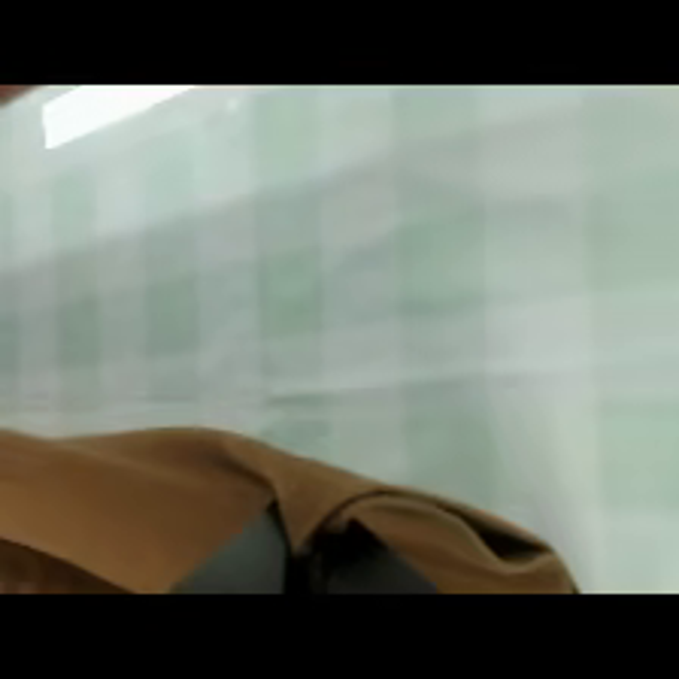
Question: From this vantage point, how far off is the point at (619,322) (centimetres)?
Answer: 25.8

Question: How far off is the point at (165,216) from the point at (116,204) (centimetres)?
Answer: 4.0

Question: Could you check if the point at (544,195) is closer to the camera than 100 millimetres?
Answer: no

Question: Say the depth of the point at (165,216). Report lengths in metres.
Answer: 0.385

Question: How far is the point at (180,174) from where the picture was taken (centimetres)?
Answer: 37.8

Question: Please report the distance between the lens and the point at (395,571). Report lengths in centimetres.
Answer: 14.0

